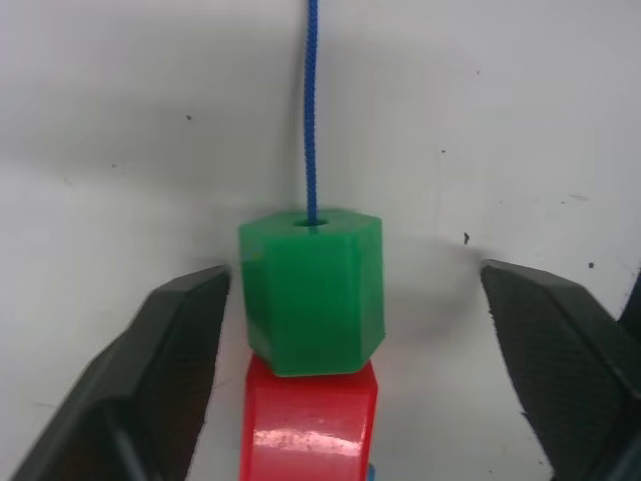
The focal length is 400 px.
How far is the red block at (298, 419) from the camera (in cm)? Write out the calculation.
Real size ≈ 3.0 cm
Opposite edges: (244, 417), (372, 424)
Size in the image = √((372 − 244)² + (424 − 417)²) = 128 px
Distance = focal length × real size / size in the image = 400 × 3.0 / 128 = 9.4 cm
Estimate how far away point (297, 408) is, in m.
0.087
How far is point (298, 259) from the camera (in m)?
0.078
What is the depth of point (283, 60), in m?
0.097
